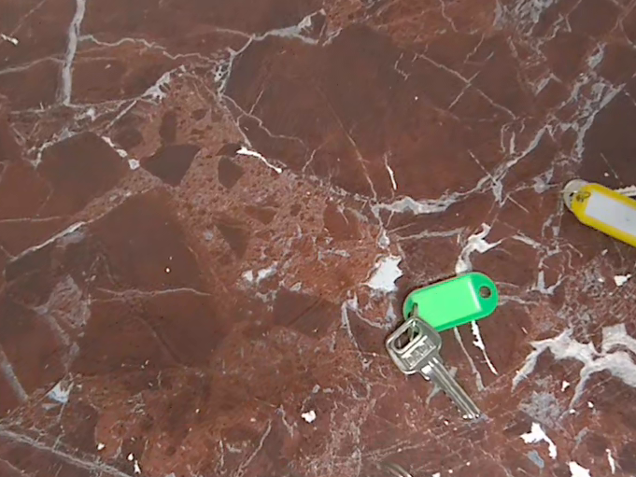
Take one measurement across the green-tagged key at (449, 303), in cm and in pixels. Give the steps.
True size ≈ 4.3 cm
Edge pixels: (416, 315), (495, 288)
Size in the image = √((495 − 416)² + (315 − 288)²) = 83 px
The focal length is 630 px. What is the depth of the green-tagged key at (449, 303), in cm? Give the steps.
Depth = focal length × true size / size in the image = 630 × 4.3 / 83 = 32.6 cm
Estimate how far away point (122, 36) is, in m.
0.377
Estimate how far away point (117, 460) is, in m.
0.303
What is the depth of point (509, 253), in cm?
32.8
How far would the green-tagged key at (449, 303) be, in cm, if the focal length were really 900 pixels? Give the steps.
Depth = focal length × true size / size in the image = 900 × 4.3 / 83 = 46.6 cm
